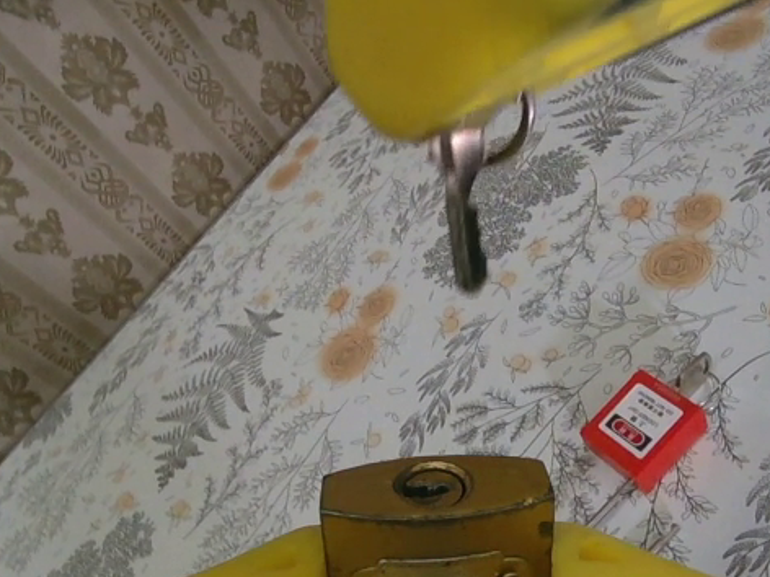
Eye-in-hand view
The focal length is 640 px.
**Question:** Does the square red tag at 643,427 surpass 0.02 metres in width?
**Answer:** Yes

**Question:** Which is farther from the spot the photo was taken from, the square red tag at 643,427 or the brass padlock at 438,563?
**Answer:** square red tag

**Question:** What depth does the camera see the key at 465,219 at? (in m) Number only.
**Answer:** 0.087

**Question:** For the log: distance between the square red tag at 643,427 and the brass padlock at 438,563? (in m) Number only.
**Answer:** 0.238

